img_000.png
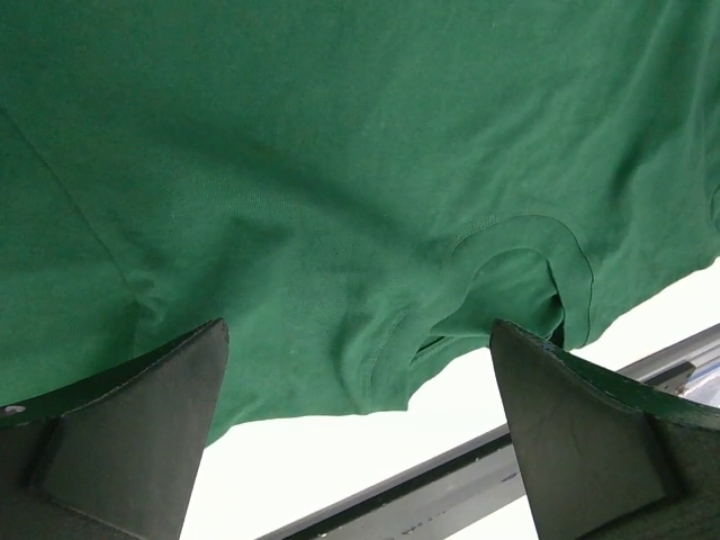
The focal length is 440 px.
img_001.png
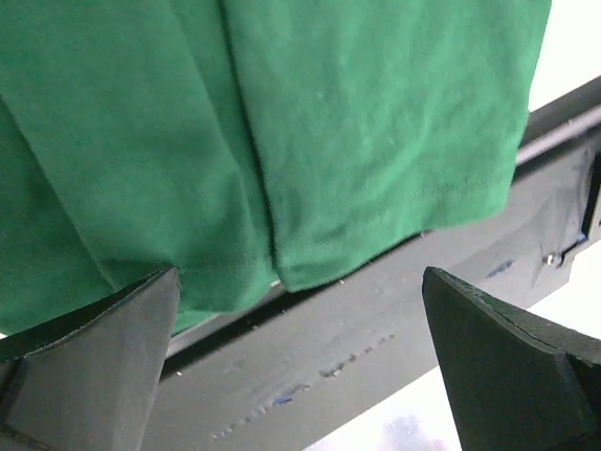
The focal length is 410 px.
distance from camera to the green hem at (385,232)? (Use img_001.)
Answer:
19.0 centimeters
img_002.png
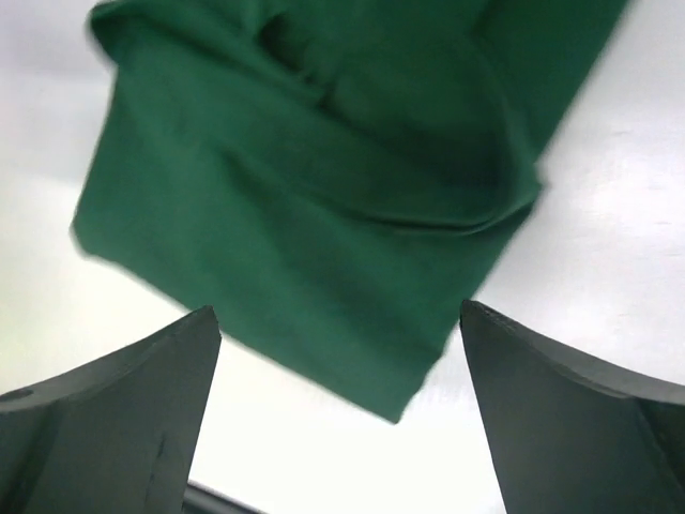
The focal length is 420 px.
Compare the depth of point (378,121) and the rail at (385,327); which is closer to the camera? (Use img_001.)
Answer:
point (378,121)
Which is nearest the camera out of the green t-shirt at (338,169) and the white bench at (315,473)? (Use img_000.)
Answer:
the green t-shirt
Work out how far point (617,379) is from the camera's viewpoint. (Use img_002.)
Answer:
8.0 centimeters
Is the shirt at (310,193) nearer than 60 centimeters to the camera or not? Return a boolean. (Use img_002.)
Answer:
true
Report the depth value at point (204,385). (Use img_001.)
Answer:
19.9 centimeters
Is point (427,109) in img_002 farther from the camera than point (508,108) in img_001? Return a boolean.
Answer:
true
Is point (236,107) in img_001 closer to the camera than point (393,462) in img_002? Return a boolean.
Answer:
true
